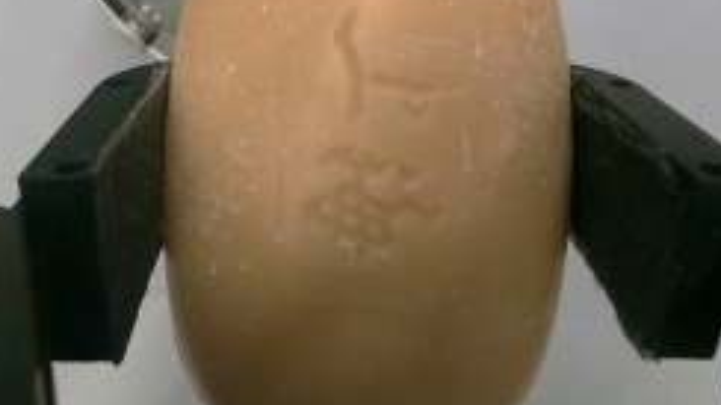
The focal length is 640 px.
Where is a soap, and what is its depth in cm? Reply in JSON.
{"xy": [367, 122], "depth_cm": 7.6}
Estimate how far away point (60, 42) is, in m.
0.195
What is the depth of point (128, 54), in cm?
19.4
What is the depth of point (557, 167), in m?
0.086
